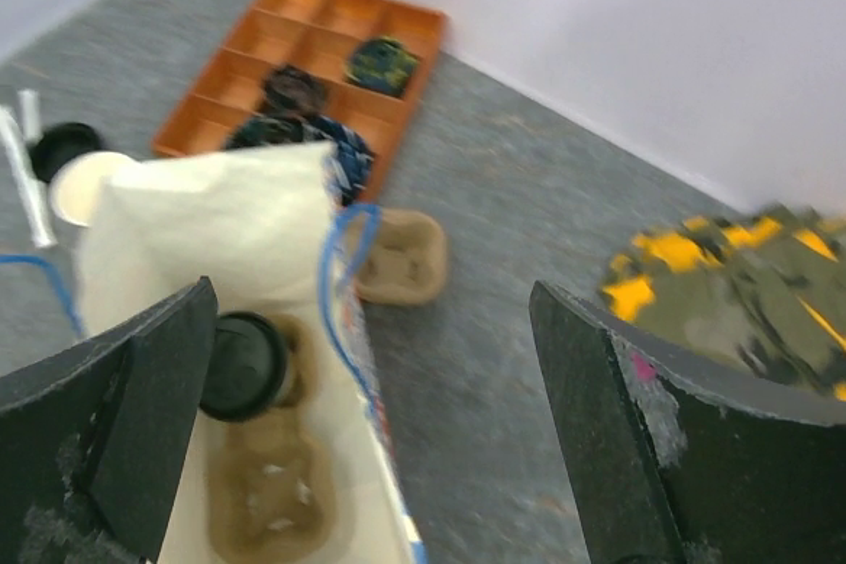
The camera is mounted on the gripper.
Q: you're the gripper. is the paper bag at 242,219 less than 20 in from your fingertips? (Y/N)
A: Y
